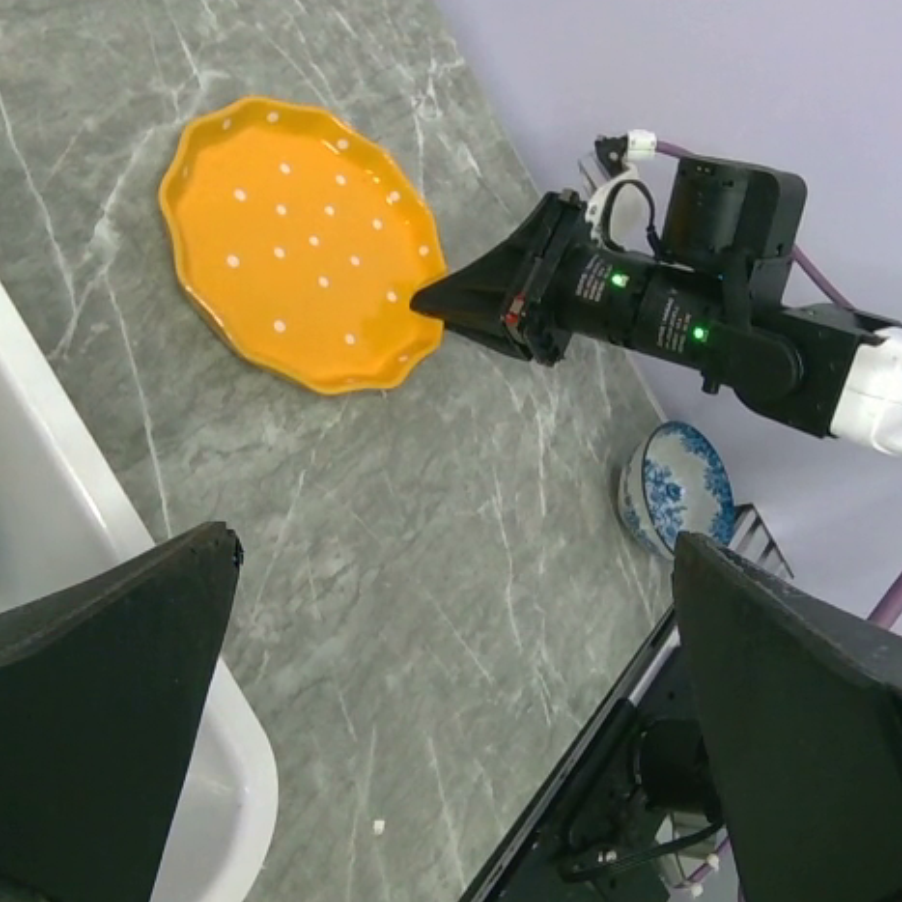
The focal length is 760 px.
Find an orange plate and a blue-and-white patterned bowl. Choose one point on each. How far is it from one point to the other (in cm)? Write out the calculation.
Orange plate: at (304, 236), depth ≈ 48.2 cm
Blue-and-white patterned bowl: at (673, 483), depth ≈ 64.5 cm
Difference across the image ≈ 32.1 cm
Depth difference = 64.5 − 48.2 = 16.3 cm
Distance = √(difference across the image² + depth difference²) = √(32.1² + 16.3²) = 36.0 cm
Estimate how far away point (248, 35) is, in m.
0.503
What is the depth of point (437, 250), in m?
0.542
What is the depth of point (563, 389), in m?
0.622
